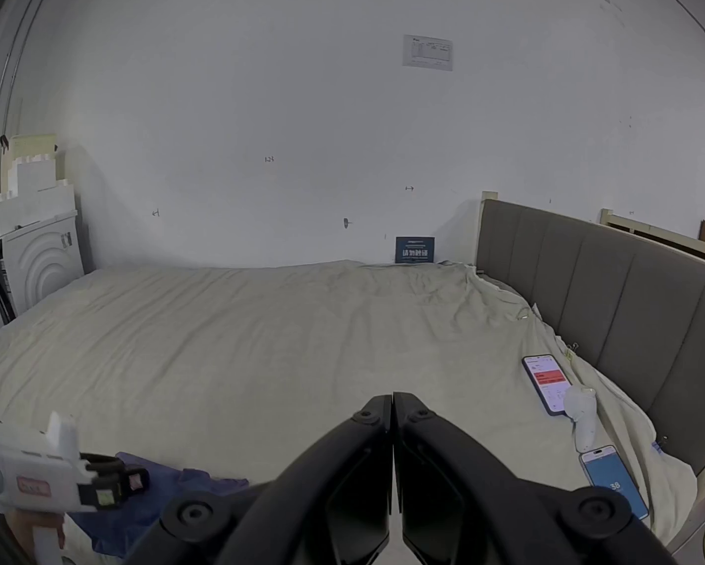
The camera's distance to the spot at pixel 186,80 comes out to 0.980m.
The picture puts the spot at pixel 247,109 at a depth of 1.042m.
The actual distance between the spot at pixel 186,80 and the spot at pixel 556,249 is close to 1.639m.
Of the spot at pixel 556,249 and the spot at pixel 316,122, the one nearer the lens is the spot at pixel 556,249.
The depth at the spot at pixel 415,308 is 0.785m.
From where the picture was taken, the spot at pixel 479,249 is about 1.095m away.
